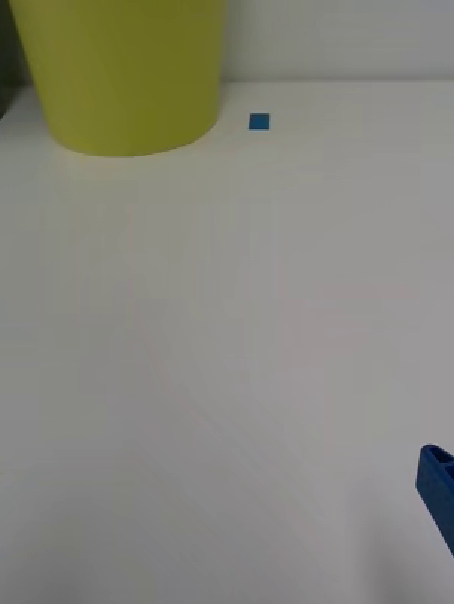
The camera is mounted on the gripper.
How far does the camera sit from point 273,256? A rough figure will do. Reply in plain English. -> 36cm, roughly.
Need to know the nearer one: point 450,362 or point 286,576. Reply in plain English. -> Point 286,576 is nearer.
Identify whichever of point 293,158 and point 100,601 lies farther from the camera. Reply in plain English. -> Point 293,158 lies farther out.
Looking at this photo, what's the depth of point 228,75? A rough figure will do. Reply in plain English. -> About 60cm from the camera.
Is point 60,204 in excess of 20cm from the lens? (Y/N) -> Y.
What's the 3D distance point 60,204 to point 228,75? A rough figure will do. Reply in plain English. -> Roughly 27cm in a straight line.
